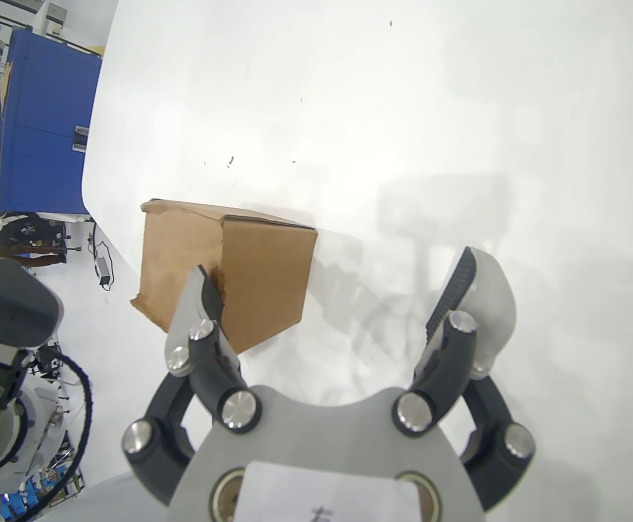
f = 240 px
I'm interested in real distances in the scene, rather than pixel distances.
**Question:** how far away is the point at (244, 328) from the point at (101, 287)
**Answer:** 319.3 centimeters.

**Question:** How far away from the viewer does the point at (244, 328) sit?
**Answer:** 13.1 centimeters.

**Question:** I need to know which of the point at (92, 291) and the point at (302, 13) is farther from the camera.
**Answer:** The point at (92, 291).

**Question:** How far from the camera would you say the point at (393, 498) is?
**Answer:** 4.3 centimeters.

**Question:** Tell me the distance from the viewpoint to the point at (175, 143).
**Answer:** 26.8 centimeters.

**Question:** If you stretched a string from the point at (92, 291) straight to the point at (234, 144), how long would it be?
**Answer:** 337.7 centimeters.

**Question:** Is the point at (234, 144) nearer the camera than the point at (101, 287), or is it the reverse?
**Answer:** The point at (234, 144).

